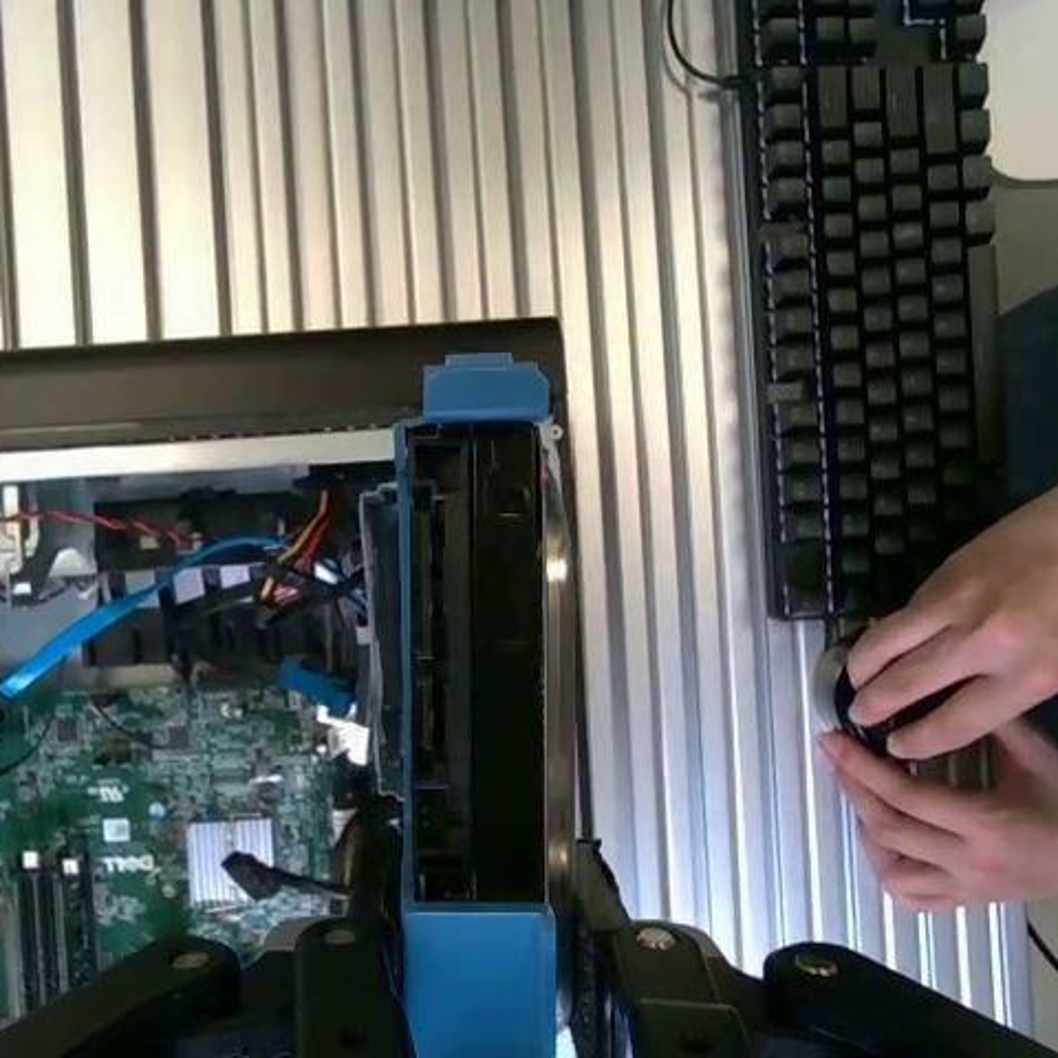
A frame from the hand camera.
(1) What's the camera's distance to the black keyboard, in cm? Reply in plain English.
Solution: The camera is separated from the black keyboard by 44.9cm.
